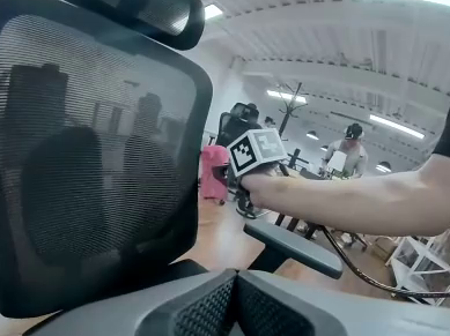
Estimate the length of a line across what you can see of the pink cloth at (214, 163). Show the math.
True size ≈ 13.5 cm
Endpoints: (213, 197), (215, 145)
Apparent size = √((215 − 213)² + (197 − 145)²) = 52 px
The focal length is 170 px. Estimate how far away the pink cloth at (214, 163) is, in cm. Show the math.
Depth = focal length × true size / apparent size = 170 × 13.5 / 52 = 44.1 cm
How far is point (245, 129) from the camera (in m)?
1.82
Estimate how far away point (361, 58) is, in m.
2.06
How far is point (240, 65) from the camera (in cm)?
380.0
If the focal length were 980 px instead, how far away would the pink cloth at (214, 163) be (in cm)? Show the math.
Depth = focal length × true size / apparent size = 980 × 13.5 / 52 = 254.4 cm
